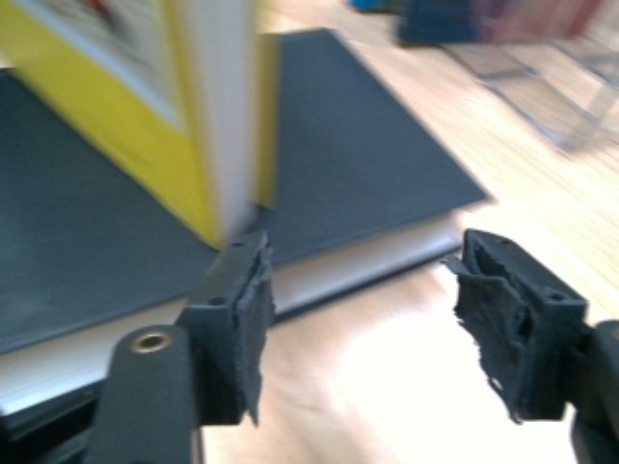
please estimate depth for the black book near column 68, row 221
13.8 cm
Estimate the extra distance from the camera to the surface at column 115, row 254 compared with the surface at column 153, row 45.
2.9 cm
Pick the nearer of the surface at column 447, row 393 and the surface at column 467, row 76.
the surface at column 447, row 393
Estimate how far from the lens the surface at column 455, row 26 is.
30.1 cm
Estimate how far the black book near column 68, row 221 lies from the surface at column 447, row 393 in the physical scene.
14.0 cm
What is the distance between the camera and the surface at column 109, row 103?
13.6 cm
what is distance between the surface at column 231, row 215 and the surface at column 109, row 103
5.3 cm
